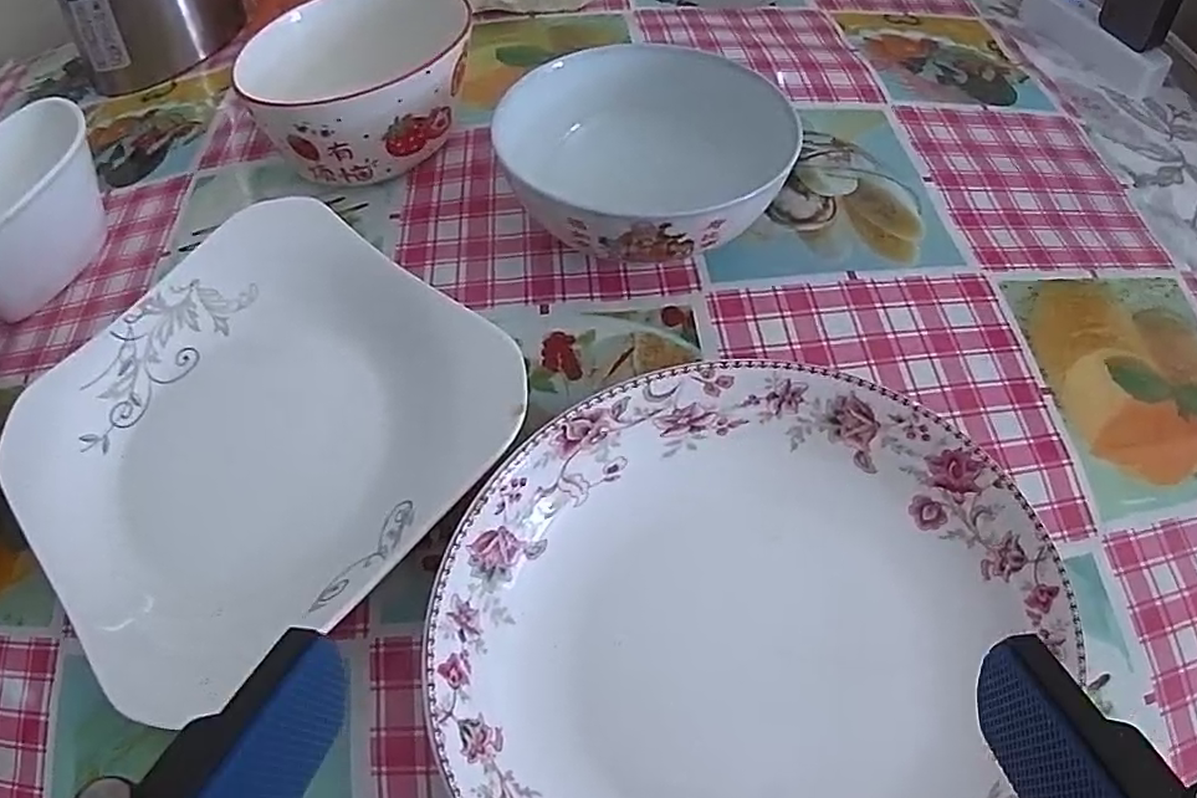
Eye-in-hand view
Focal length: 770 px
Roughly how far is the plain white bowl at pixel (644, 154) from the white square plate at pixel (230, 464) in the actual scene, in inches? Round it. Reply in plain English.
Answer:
distance from the plain white bowl at pixel (644, 154) to the white square plate at pixel (230, 464) is roughly 8 inches
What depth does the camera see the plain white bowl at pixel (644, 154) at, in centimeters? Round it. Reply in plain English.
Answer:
From the viewpoint of this photo, the plain white bowl at pixel (644, 154) is 30 centimeters away.
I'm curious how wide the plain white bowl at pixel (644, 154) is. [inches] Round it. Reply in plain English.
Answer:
The true width of the plain white bowl at pixel (644, 154) is 4 inches.
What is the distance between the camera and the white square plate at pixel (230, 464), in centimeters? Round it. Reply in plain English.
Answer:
Relative to the camera, the white square plate at pixel (230, 464) sits at a depth of 24 centimeters.
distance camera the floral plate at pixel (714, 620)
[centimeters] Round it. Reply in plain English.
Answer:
From where the picture was taken, the floral plate at pixel (714, 620) is about 22 centimeters away.
